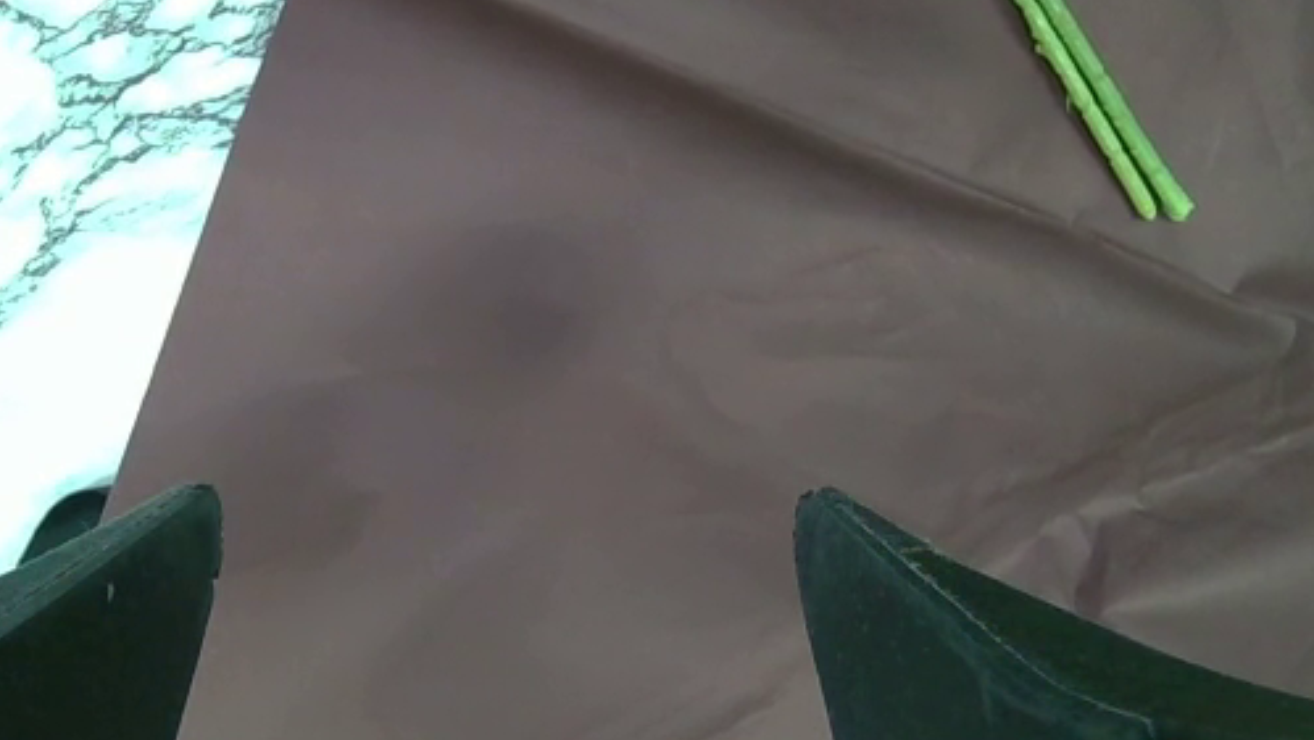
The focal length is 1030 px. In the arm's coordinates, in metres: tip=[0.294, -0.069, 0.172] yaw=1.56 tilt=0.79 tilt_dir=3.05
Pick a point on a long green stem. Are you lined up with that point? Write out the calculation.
Long green stem: pixel (1057, 32)
Spot straight below the gripper: (485, 398)
Error right in the image: about 0.170 m
Error up in the image: about 0.105 m
Image right, in the arm's axes = (cos(yaw), sin(yaw)) = (cos(1.56), sin(1.56)) = (0.011, 1.000)
Image up, in the arm's axes = (-sin(yaw), cos(yaw)) = (-1.000, 0.011)
Move = error right * image right + error up * image up = 0.170 * (0.011, 1.000) + 0.105 * (-1.000, 0.011) = (-0.103, 0.171) m
Goal = tip + move = (0.294, -0.069) + (-0.103, 0.171) = (0.191, 0.102) m
Distance to move = sqrt((-0.103)^2 + 0.171^2) = 0.200 m
Lined up (within 0.02 m)? 0.200 >= 0.02, so no
